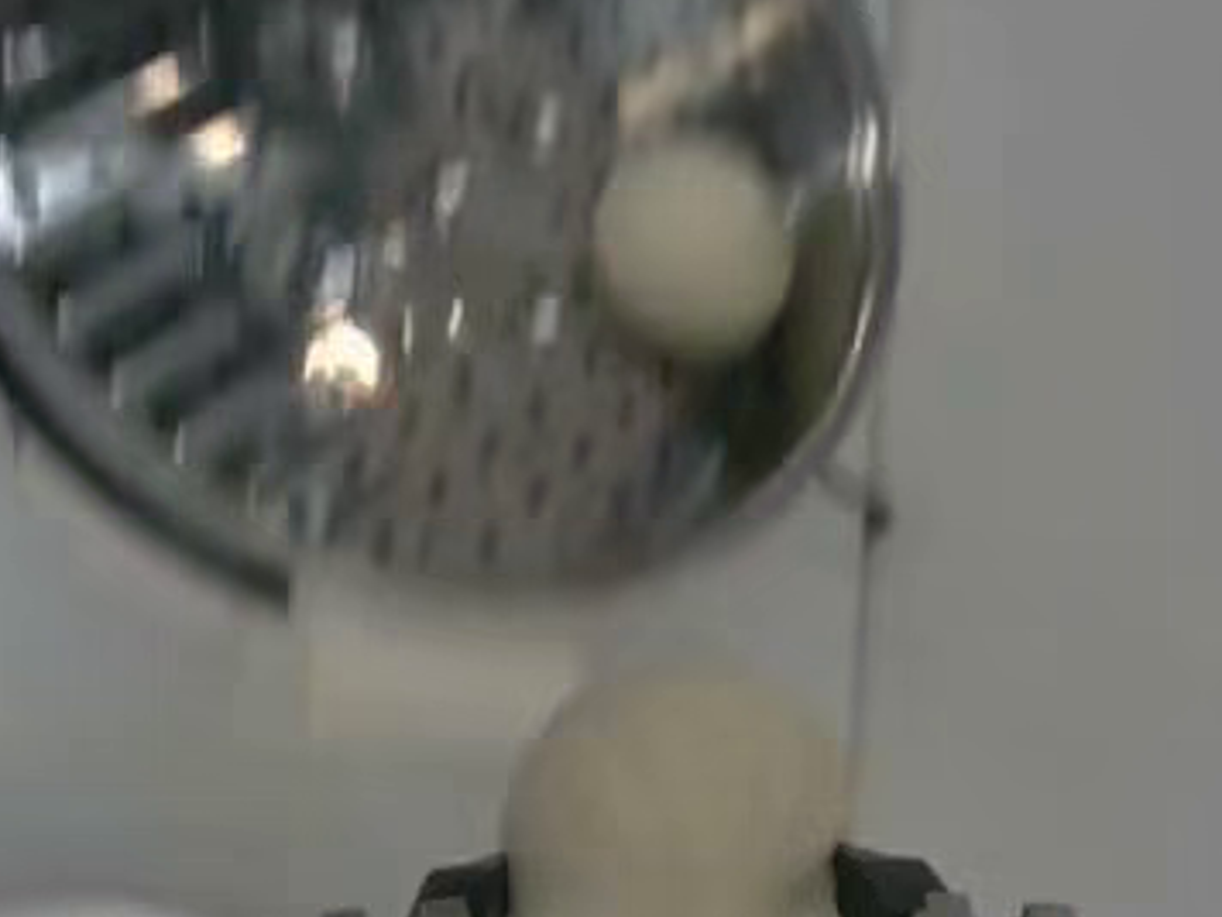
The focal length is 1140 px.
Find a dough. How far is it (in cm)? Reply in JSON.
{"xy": [691, 221], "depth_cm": 37.1}
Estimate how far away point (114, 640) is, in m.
0.446
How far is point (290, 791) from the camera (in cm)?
47.1
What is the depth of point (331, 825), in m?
0.477
